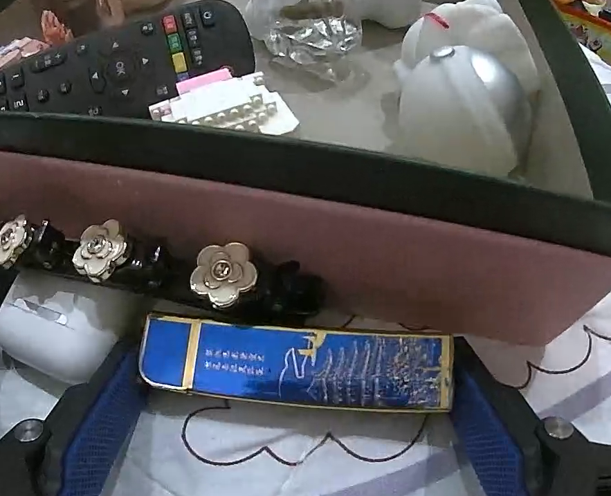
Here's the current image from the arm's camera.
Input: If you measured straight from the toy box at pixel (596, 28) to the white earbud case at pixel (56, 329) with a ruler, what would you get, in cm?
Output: roughly 98.6 cm
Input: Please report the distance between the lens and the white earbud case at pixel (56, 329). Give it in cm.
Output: roughly 9.7 cm
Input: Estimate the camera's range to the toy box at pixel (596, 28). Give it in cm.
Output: roughly 64.5 cm
